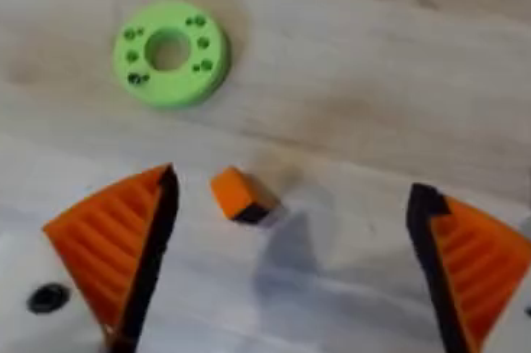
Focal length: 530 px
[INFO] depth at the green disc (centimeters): 42
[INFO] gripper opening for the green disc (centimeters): 9
